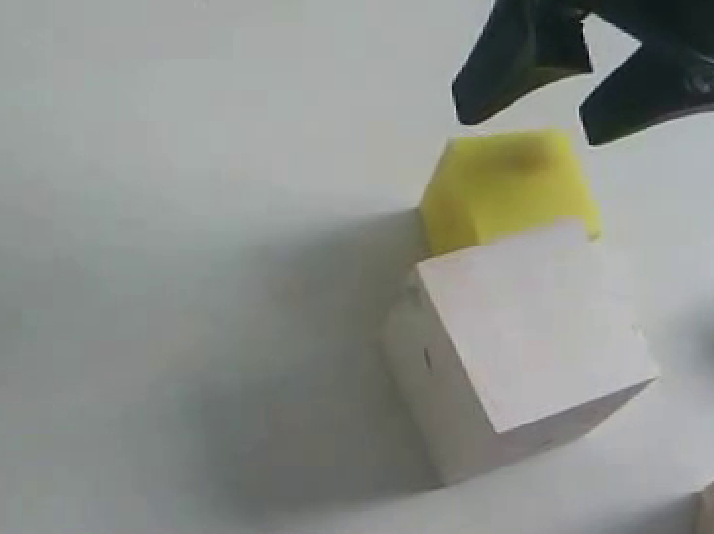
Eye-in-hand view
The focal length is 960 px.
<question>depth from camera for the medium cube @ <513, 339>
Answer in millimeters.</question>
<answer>That's 398 mm.</answer>
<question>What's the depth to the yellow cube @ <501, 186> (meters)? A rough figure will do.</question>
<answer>It's roughly 0.45 m from the lens.</answer>
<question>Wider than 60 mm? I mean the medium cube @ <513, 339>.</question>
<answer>Yep</answer>
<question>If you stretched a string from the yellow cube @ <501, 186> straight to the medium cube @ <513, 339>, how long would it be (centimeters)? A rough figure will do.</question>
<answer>9 cm</answer>
